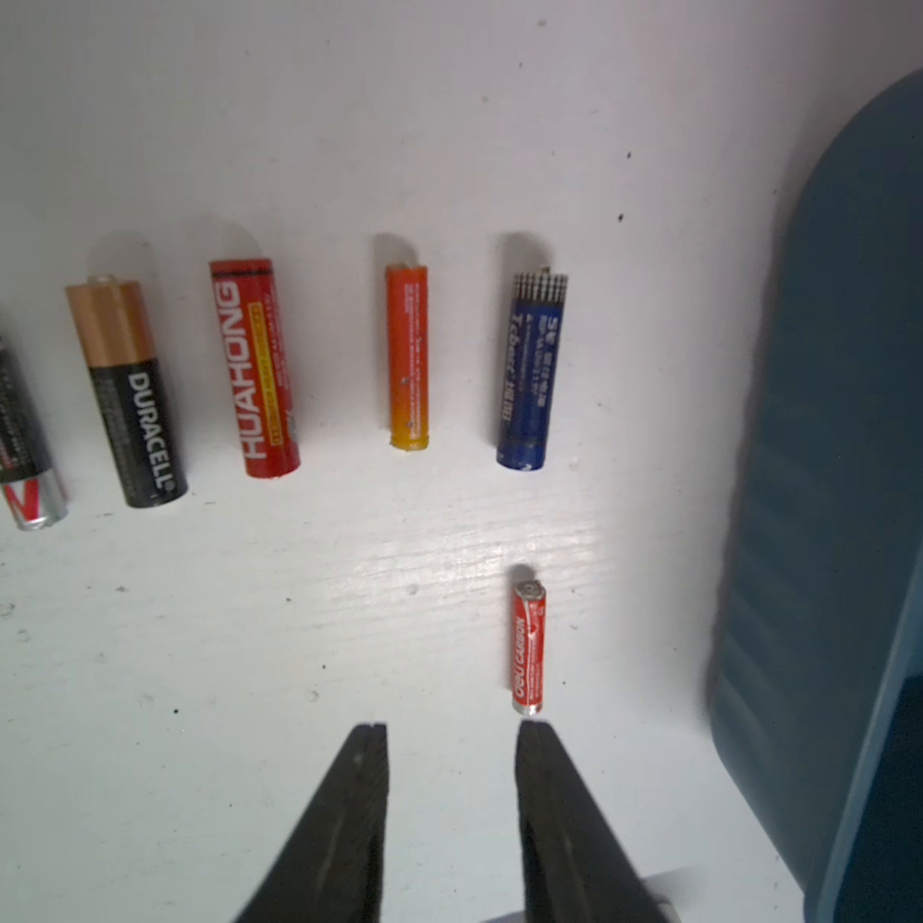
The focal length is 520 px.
Prompt: Lateral offset, tool tip to the small red battery at [528, 648] (cm)?
Response: Right: 2.2 centimetres.

Prompt: if the hand moves 4 centimetres straight ahead, does it still fall short of the small red battery at [528, 648]
True or false?
Response: True.

